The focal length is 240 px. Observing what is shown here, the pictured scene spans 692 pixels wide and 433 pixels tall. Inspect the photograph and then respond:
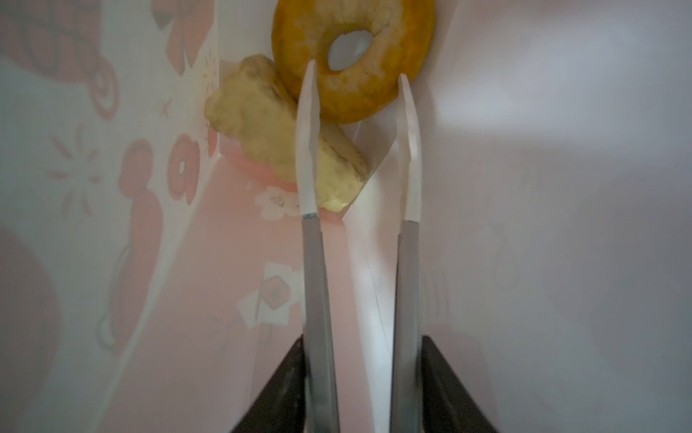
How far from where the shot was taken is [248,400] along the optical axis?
0.161 metres

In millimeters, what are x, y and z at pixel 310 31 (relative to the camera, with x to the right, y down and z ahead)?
(-33, -106, 154)

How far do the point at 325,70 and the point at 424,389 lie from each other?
0.553 feet

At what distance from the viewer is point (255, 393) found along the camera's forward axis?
164 millimetres

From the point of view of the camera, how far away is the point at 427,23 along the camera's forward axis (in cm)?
13.8

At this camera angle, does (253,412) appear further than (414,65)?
No

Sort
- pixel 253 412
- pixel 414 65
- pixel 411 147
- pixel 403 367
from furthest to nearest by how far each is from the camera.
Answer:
pixel 414 65
pixel 411 147
pixel 403 367
pixel 253 412

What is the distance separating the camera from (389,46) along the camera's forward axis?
14.3 cm

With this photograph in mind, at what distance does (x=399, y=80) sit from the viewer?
0.472 feet

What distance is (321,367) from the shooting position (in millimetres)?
79

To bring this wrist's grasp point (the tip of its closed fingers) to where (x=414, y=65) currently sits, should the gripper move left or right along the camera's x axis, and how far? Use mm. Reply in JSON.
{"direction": "right", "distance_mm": 32}

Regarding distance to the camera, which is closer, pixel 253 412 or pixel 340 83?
pixel 253 412

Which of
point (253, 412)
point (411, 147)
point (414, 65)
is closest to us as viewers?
point (253, 412)

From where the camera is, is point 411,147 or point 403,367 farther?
point 411,147

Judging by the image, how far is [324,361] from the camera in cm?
8.0

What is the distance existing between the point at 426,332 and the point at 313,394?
0.296ft

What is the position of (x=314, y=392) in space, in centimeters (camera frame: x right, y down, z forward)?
(-1.5, 5.4, 7.6)

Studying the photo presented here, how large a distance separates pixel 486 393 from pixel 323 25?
0.214 metres

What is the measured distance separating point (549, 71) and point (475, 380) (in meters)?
0.132

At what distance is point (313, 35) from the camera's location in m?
0.155

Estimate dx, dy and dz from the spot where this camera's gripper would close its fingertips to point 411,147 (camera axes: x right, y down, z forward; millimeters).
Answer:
(23, -76, 13)

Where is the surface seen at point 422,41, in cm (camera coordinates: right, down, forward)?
(3.5, -9.1, 14.1)

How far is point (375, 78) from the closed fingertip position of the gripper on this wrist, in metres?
0.138

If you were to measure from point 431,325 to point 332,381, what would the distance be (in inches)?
3.34

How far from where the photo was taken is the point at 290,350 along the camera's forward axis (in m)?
0.081

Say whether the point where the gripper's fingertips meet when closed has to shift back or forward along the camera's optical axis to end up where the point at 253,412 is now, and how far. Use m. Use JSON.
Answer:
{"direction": "back", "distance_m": 0.035}
